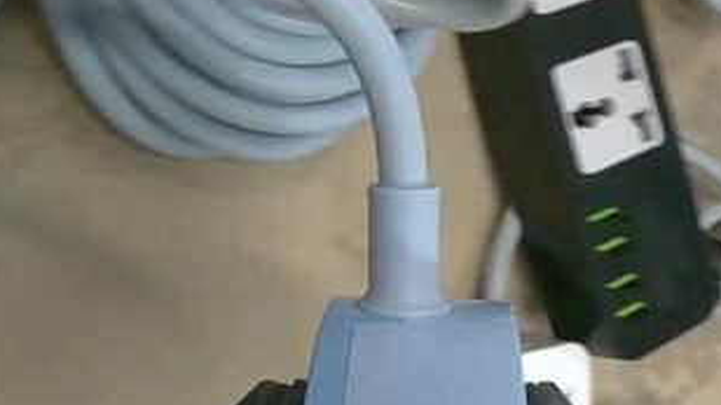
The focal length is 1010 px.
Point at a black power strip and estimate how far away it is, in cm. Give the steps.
Position in the image: (574, 108)
Edge pixels: (482, 129), (660, 80)
Span in the image = sqrt((660 - 482)**2 + (129 - 80)**2) = 185 px
Real span ~ 5.8 cm
Distance from the camera = focal length * real span / span in the image = 1010 * 5.8 / 185 = 31.7 cm
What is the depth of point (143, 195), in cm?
25.1
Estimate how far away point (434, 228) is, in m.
0.144
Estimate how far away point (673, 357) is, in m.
0.407
